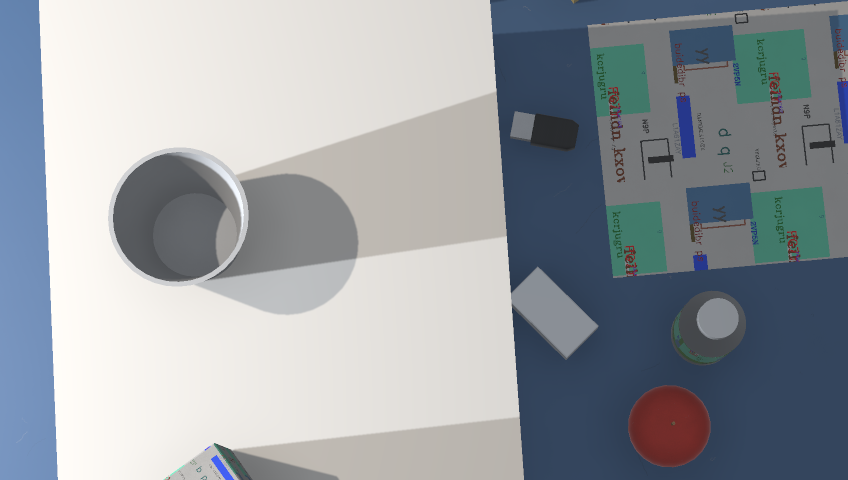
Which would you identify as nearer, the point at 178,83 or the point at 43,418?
the point at 178,83

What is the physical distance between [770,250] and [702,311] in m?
0.15

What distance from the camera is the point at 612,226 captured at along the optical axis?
5.700 ft

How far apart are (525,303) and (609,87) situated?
0.638ft

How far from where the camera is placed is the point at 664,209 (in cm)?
173.8

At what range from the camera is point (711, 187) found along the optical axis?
1.74 m

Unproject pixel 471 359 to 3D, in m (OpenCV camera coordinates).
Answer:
(0.031, 0.077, 1.386)

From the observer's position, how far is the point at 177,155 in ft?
4.38

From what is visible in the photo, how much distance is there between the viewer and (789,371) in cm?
171.7

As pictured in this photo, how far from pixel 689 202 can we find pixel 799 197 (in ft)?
0.29

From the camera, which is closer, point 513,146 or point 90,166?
point 90,166

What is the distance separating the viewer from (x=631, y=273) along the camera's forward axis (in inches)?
68.16

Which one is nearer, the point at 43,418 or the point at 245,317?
the point at 245,317

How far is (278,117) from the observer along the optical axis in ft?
4.63

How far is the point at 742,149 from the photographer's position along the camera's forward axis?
1.74 meters

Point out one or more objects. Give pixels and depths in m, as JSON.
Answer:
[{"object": "bottle", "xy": [708, 328], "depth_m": 1.601}, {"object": "cup", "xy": [178, 217], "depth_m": 1.401}]

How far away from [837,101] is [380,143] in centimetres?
50.0

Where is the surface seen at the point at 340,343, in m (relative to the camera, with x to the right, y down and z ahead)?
(-0.054, 0.067, 1.390)
